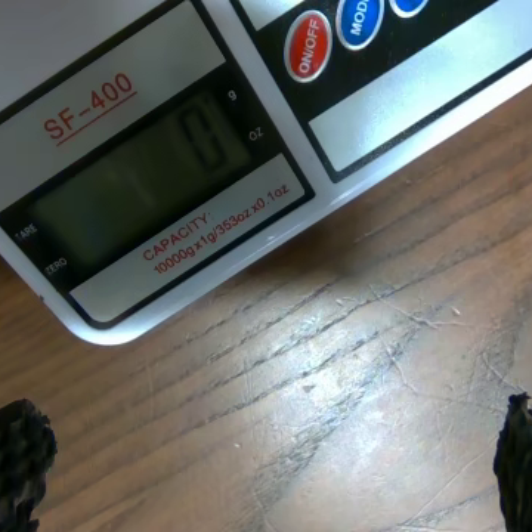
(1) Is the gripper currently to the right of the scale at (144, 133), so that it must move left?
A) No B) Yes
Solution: B) Yes
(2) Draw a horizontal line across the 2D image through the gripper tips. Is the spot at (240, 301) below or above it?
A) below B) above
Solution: B) above
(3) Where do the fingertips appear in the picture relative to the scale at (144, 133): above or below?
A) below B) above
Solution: A) below
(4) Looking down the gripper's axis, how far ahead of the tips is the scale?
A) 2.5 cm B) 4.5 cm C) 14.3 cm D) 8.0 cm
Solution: B) 4.5 cm
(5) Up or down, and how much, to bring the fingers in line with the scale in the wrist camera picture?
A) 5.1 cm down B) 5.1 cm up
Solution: B) 5.1 cm up
